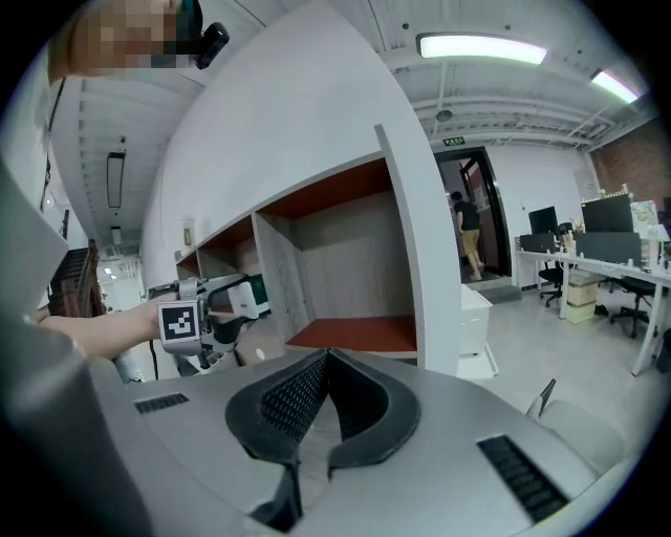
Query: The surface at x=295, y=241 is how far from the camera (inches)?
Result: 15.2 in
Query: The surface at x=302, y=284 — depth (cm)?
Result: 39.0 cm
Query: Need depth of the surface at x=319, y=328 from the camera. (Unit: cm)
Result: 34.6 cm
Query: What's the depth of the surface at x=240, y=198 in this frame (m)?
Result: 0.484 m
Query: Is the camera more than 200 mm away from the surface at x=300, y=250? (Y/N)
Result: Y
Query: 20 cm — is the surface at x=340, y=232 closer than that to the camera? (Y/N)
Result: N
